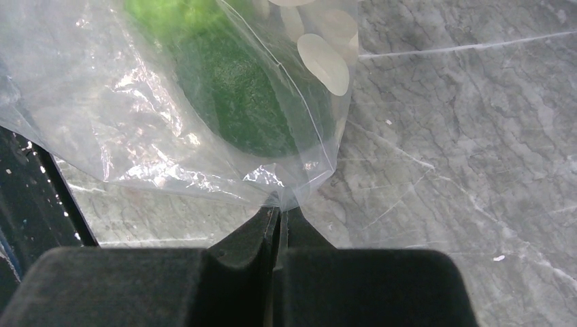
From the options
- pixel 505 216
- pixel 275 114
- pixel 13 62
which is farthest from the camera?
pixel 13 62

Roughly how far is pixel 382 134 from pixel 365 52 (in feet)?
0.201

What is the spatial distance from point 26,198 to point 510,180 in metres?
0.380

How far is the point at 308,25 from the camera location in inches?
8.18

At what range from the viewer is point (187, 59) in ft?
0.701

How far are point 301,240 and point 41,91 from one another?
0.270m

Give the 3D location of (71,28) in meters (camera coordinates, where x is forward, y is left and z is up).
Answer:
(0.232, 0.177, 0.106)

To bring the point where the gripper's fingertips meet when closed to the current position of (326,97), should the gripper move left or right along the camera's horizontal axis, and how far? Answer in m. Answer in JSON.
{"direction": "right", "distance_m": 0.028}

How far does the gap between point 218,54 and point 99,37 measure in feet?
0.350

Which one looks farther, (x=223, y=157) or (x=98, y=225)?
(x=98, y=225)

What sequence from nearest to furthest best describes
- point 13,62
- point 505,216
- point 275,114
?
point 275,114
point 505,216
point 13,62

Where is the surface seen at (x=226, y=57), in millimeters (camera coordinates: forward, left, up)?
(202, 46, 72)

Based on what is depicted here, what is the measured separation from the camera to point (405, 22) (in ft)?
0.692

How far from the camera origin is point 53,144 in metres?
0.239

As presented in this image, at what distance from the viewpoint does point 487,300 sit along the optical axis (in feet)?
0.720

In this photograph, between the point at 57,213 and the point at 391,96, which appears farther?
the point at 57,213

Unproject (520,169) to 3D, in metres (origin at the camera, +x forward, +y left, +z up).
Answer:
(0.211, -0.164, -0.006)

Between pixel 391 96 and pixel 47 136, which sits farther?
pixel 47 136

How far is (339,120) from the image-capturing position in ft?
0.679

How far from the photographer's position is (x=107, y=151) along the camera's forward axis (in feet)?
0.778

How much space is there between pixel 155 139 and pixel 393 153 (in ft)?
0.603

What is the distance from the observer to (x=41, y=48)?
0.235m

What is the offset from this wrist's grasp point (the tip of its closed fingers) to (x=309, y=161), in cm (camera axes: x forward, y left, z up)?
(4.2, -1.6, 1.9)

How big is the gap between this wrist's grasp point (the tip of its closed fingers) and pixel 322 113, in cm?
7.3

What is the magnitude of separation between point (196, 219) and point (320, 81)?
0.141 m

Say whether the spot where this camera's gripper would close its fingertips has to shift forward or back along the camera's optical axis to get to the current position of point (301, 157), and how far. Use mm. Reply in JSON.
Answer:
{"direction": "forward", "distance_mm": 41}

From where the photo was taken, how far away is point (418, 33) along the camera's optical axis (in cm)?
21.1
